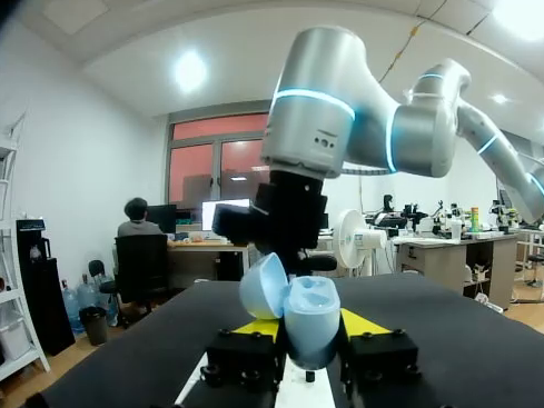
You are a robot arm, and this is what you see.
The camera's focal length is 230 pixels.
Q1. Relative to the light-blue earbud case at (x=295, y=307), how far back does the surface at (x=457, y=285) sit (meters)?
A1. 1.05

Q2. Relative to the surface at (x=310, y=368), how far back does the surface at (x=127, y=170) sit (meters)?
A2. 2.44

Q3. Relative to the surface at (x=431, y=208), how far back does the surface at (x=200, y=101) sit (meters)?
A3. 0.45

Q4. Tell me how far into the scene the surface at (x=150, y=98) sits, measured from the camera. (Unit: meters)
A4. 2.51

Q5. Depth estimate for the surface at (x=478, y=206), please. (Unit: meters)
A5. 2.27

